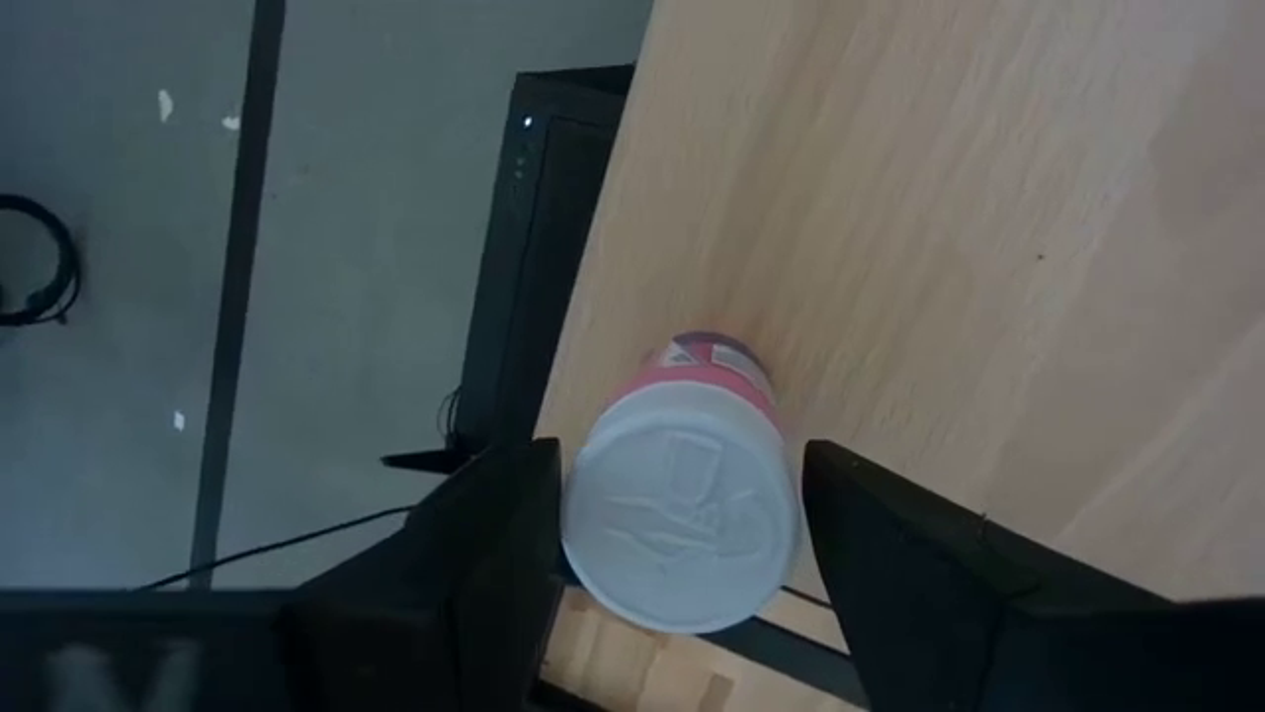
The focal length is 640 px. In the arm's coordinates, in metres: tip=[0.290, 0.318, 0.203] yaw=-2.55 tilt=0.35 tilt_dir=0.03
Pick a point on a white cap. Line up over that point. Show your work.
White cap: at (680, 519)
Spot straight below the gripper: (696, 473)
Error right in the picture ≈ 0.001 m
Error up in the picture ≈ -0.003 m
Picture right, in the arm's axes = (cos(yaw), sin(yaw)) = (cos(-2.55), sin(-2.55)) = (-0.830, -0.558)
Picture up, in the arm's axes = (-sin(yaw), cos(yaw)) = (0.558, -0.830)
Move = error right * picture right + error up * picture up = 0.001 * (-0.830, -0.558) + (-0.003) * (0.558, -0.830) = (-0.003, 0.002) m
New position = tip + move = (0.290, 0.318) + (-0.003, 0.002) = (0.287, 0.320) m
Length of the move = sqrt((-0.003)^2 + 0.002^2) = 0.004 m
Lined up to begin with (within 0.02 m)? 0.004 < 0.02, so yes
